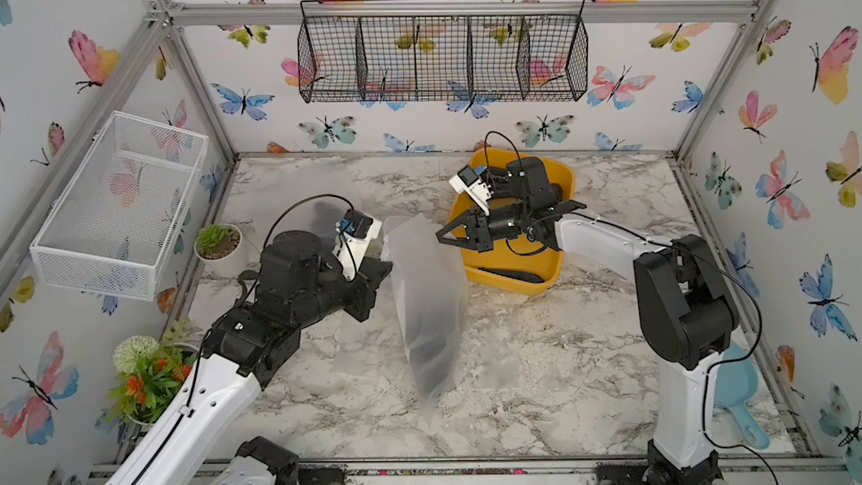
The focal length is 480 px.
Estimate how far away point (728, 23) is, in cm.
98.9
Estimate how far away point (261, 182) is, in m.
1.181
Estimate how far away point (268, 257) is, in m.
0.536
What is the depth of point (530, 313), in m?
0.957
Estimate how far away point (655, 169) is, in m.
1.210
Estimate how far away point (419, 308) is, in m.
0.782
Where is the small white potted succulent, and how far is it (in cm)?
(215, 246), 94.7 cm
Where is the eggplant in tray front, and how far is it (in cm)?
(533, 278), 96.1 cm
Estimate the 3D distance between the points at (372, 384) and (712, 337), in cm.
56.6
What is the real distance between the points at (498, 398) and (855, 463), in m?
0.569
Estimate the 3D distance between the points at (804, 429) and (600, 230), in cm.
61.2
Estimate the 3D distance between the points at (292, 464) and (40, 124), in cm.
62.9
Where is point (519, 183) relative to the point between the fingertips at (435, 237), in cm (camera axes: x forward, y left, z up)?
-6.6, -14.0, 9.6
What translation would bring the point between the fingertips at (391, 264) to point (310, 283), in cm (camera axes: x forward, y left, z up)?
-16.5, 8.3, -0.1
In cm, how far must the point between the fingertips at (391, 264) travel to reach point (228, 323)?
26.9
